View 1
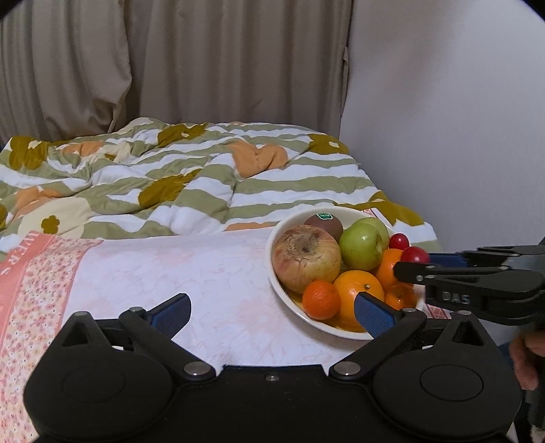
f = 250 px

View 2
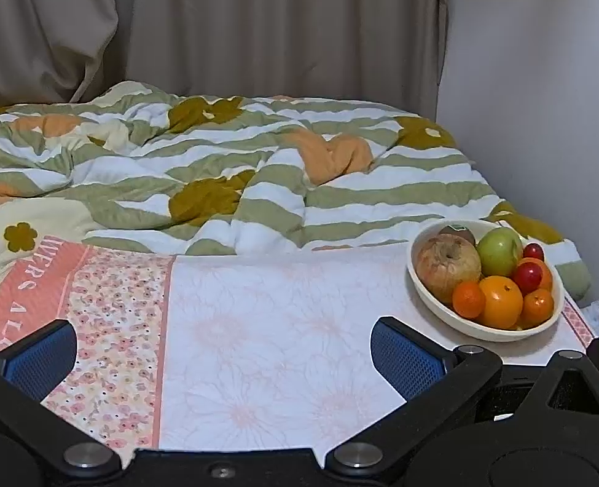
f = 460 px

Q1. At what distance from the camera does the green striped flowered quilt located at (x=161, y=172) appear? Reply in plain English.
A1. Estimated at 1007 mm.

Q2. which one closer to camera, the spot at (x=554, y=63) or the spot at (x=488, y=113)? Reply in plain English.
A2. The spot at (x=554, y=63) is closer.

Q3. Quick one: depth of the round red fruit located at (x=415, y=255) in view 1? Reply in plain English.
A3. Around 207 mm.

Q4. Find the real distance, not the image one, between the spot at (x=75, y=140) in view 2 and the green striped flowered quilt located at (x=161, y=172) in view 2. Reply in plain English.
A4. About 256 mm apart.

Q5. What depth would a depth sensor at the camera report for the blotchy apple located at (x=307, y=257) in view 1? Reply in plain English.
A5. Somewhere near 242 mm.

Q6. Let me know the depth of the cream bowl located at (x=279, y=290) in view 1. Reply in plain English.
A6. Approximately 245 mm.

